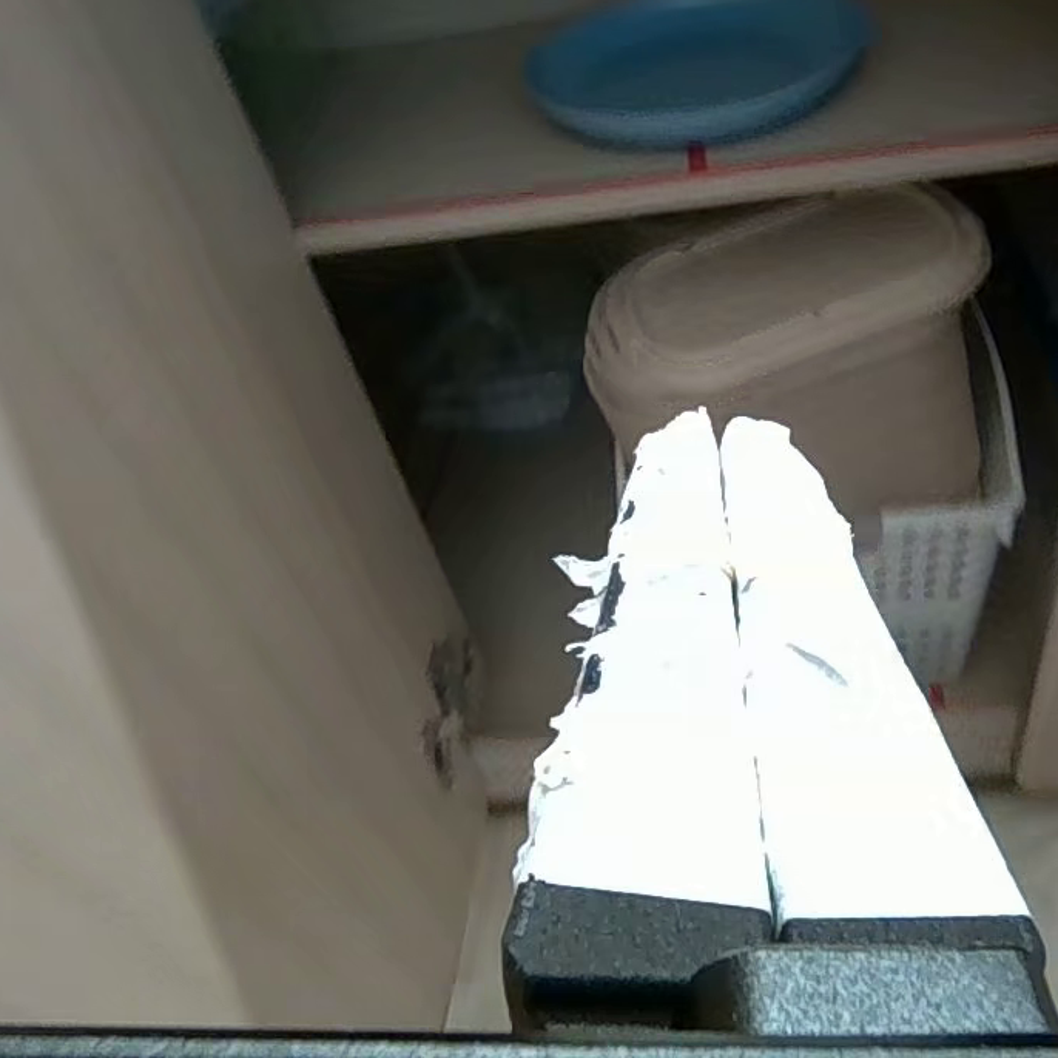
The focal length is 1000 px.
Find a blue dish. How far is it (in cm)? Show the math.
Location: (697, 65)
Edge pixels: (528, 84), (868, 42)
Apparent size = sqrt((868 - 528)^2 + (84 - 42)^2) = 343 px
True size ≈ 19.5 cm
Depth = focal length * true size / apparent size = 1000 * 19.5 / 343 = 56.9 cm
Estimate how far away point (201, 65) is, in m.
0.45
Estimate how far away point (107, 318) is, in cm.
37.7
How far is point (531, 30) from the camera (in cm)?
70.3
